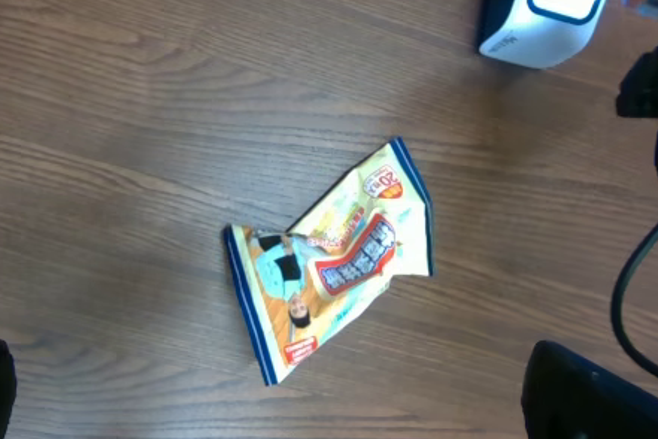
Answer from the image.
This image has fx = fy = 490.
* **the packet seen at (314, 271) lateral offset from jaws:** Right 45 mm.
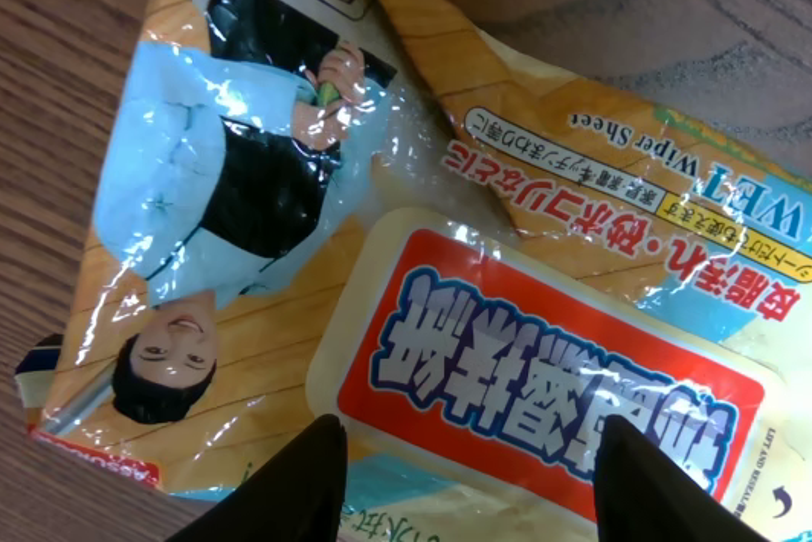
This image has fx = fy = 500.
* **the packet seen at (480, 289) lateral offset from jaws:** Right 4 mm.
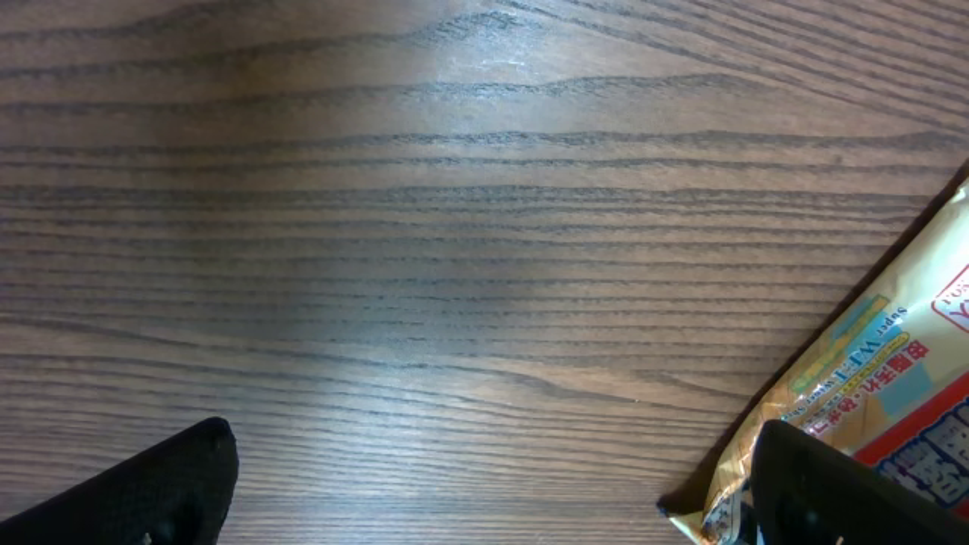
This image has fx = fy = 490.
* **the packet lateral offset from jaws:** Right 181 mm.
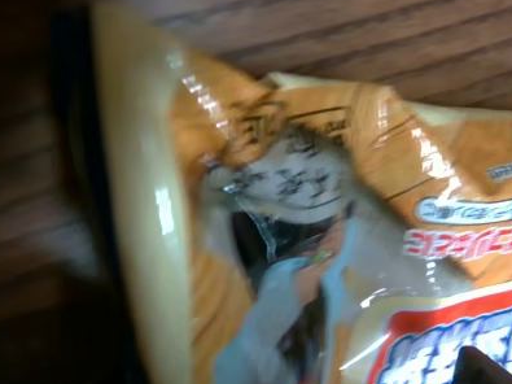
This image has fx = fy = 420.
* **the packet seen at (360, 230) lateral offset from jaws:** Right 13 mm.
